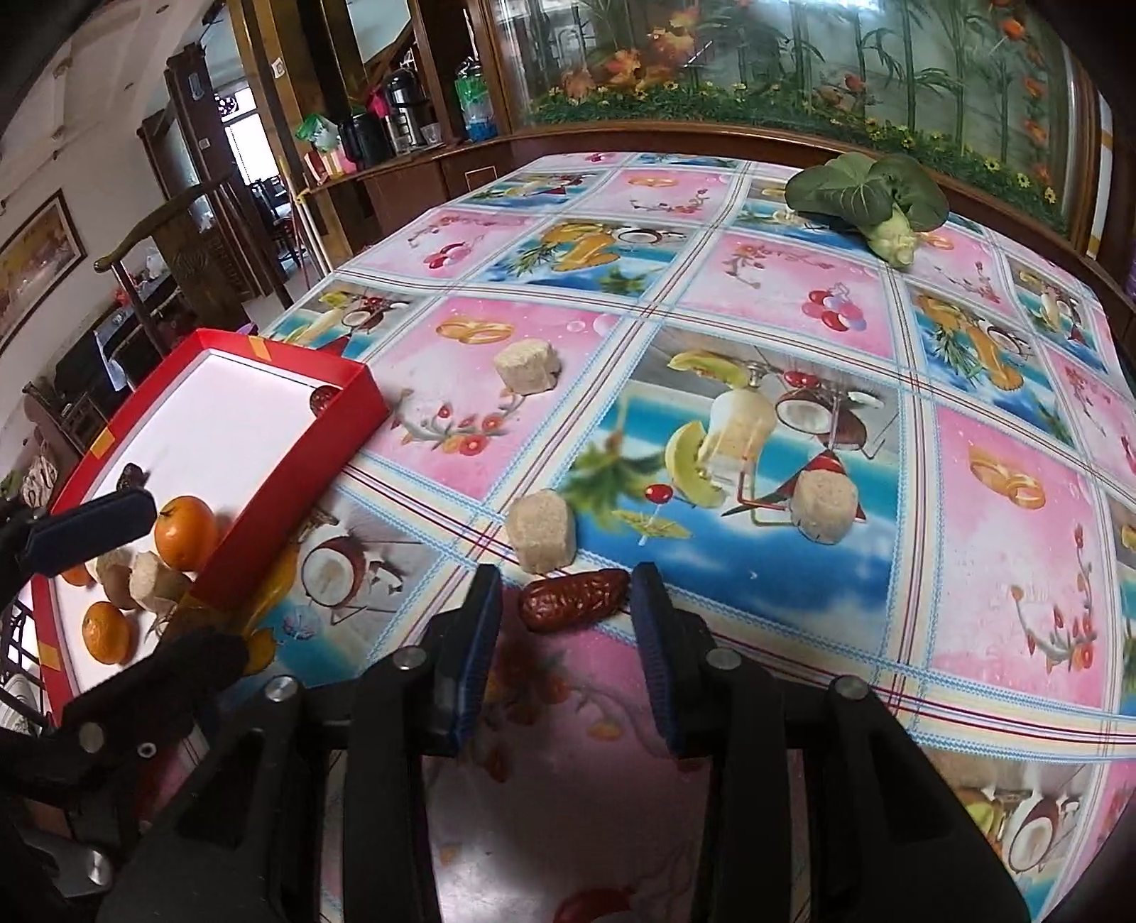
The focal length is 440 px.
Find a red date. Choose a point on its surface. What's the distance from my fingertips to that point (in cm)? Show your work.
Where the fingertips would meet: pixel (566, 588), depth ≈ 12.9 cm
Red date: pixel (574, 609), depth ≈ 11.6 cm
Forward = object depth − fingertip depth = 11.6 − 12.9 = -1.3 cm
Right of the fingertips ≈ 0.2 cm
Down from the fingertips ≈ 0.2 cm
Total distance = √(forward² + right² + down²) = √((-1.3)² + 0.2² + 0.2²) = 1.3 cm
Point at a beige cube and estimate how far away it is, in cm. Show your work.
Position in the image: (542, 530)
Edge pixels: (511, 545), (574, 518)
Size in pixels = √((574 − 511)² + (545 − 518)²) = 69 px
Real size ≈ 2.1 cm
Depth = focal length × real size ÷ size in pixels = 440 × 2.1 ÷ 69 = 13.4 cm
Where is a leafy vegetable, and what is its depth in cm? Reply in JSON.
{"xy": [863, 192], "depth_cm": 22.4}
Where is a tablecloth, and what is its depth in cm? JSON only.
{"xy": [782, 299], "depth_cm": 21.4}
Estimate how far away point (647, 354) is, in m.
0.197
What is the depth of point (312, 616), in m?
0.136
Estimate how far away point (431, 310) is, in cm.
26.3
